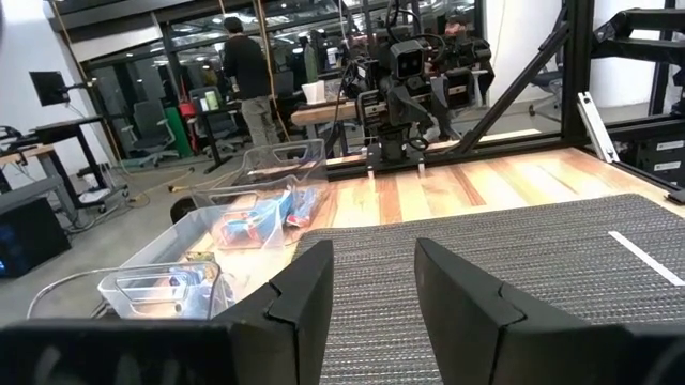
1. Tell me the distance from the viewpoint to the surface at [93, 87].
About 395.9 cm from the camera.
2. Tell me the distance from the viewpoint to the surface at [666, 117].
About 68.8 cm from the camera.
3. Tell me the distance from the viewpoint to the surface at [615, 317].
About 29.7 cm from the camera.
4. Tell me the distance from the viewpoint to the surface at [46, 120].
About 370.5 cm from the camera.
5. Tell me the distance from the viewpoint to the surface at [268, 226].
About 49.5 cm from the camera.
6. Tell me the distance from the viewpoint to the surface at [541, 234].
About 43.0 cm from the camera.
